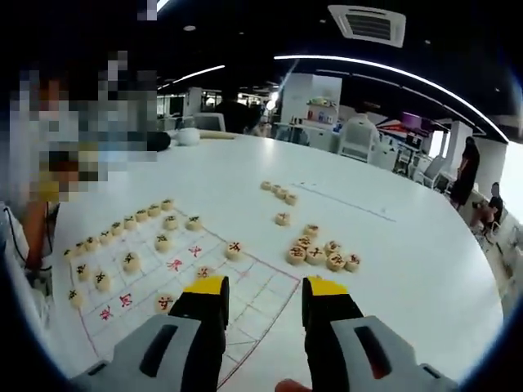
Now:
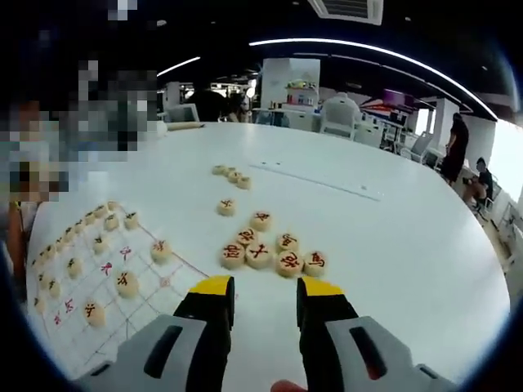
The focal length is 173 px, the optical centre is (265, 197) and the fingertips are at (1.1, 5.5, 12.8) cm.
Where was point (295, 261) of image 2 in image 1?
[340, 260]
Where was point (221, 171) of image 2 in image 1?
[269, 187]
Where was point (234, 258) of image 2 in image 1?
[299, 257]
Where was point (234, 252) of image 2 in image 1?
[299, 252]
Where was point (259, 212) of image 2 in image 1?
[310, 224]
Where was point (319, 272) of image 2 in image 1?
[356, 268]
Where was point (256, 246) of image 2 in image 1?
[313, 248]
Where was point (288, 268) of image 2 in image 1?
[337, 264]
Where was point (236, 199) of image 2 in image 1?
[290, 213]
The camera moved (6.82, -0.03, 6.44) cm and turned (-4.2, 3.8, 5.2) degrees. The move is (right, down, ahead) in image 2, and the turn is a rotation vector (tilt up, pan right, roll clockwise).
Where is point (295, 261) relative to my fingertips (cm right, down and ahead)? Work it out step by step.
In image 1: (340, 260)
Lens distortion: too large to triangulate
Depth ≈ 15.8 cm
Right of the camera ≈ 3.0 cm
Down from the camera ≈ 6.3 cm
From the fingertips = (right, down, depth) - fingertips = (3.0, 6.3, 15.8) - (1.1, 5.5, 12.8) = (1.9, 0.8, 3.0) cm
If I closed now, would that point be between the fingertips? no
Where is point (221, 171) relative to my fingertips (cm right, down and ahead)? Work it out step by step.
In image 1: (269, 187)
Lens distortion: small
Corrected for the turn = (269, 187) rotated by (4.2, -3.8, -5.2) degrees = (256, 174)
Disparity in x = 256 - 221 = 35 px
Pixels from centre = 256 - 265 = -9 px
Depth = (focal length · move right - pixels from centre · move ahead) / disparity = (173 · 6.82 - (-9) · 6.44) / 35 = (1179.86 - (-57.96)) / 35 = 1237.82 / 35 = 35.4 cm
Right of the camera ≈ -9.1 cm
Down from the camera ≈ -5.6 cm
From the fingertips = (right, down, depth) - fingertips = (-9.1, -5.6, 35.4) - (1.1, 5.5, 12.8) = (-10.2, -11.1, 22.6) cm
If I closed now, would that point be between the fingertips? no
